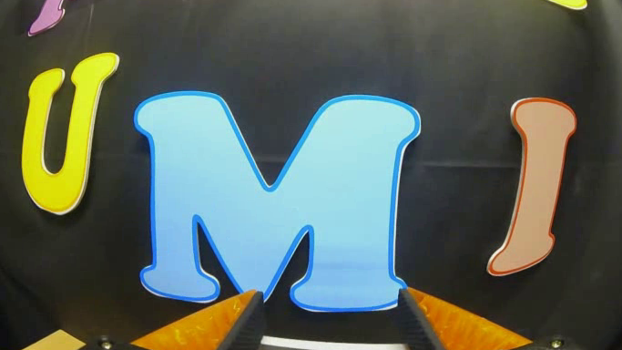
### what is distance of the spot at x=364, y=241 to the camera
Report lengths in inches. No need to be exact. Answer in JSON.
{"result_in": 12}

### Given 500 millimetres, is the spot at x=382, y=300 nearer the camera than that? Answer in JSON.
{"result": true}

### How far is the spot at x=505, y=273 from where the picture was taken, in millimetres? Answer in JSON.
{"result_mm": 324}

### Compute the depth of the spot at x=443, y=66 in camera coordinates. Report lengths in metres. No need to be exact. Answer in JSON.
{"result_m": 0.31}

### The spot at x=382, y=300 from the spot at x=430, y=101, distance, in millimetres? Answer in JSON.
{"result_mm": 272}

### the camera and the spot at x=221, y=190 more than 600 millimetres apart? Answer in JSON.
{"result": false}

